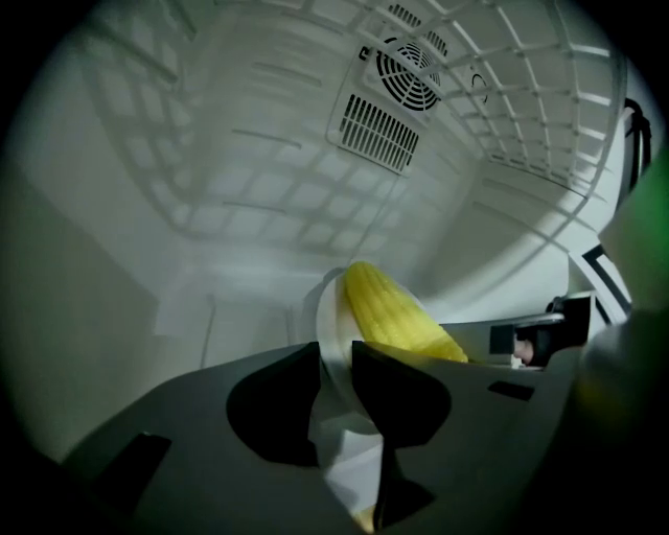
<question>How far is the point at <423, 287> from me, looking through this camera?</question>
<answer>About 24.7 cm</answer>
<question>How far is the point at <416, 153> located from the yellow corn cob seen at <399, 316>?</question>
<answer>About 17.4 cm</answer>
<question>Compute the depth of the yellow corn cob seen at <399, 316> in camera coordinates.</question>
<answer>About 12.2 cm</answer>
